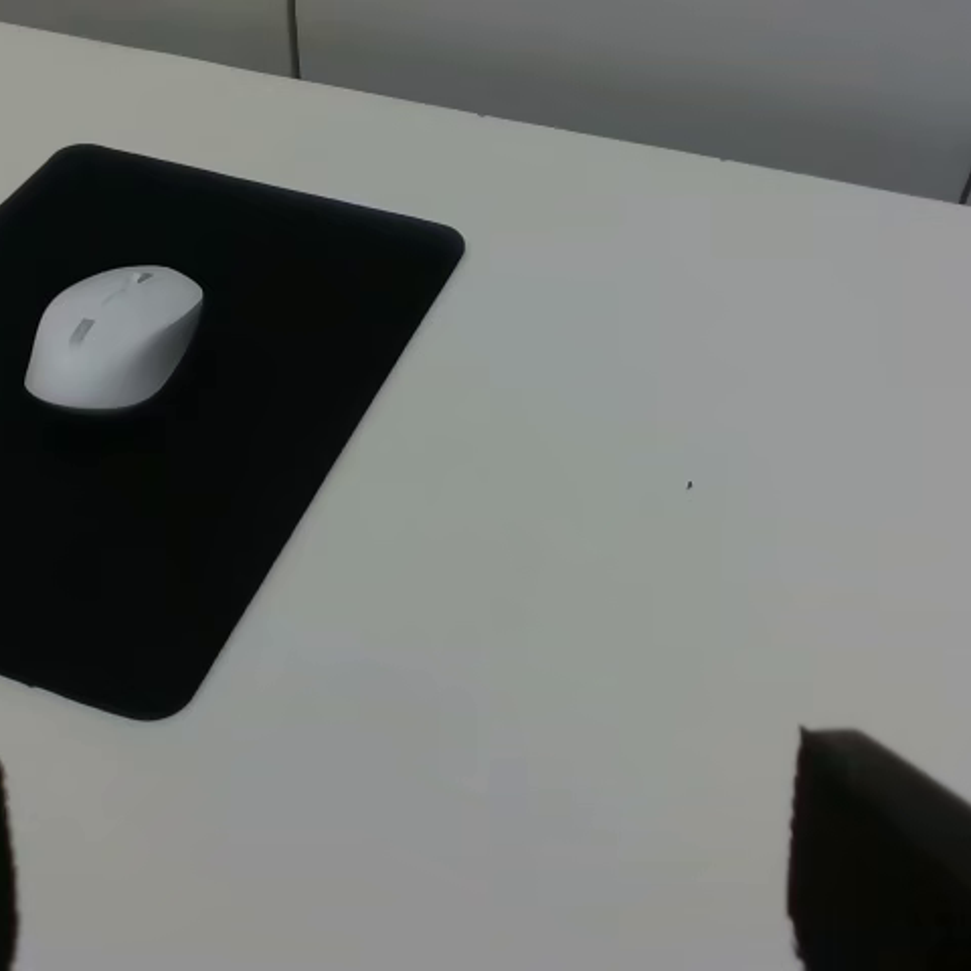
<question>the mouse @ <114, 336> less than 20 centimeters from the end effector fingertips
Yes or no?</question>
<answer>no</answer>
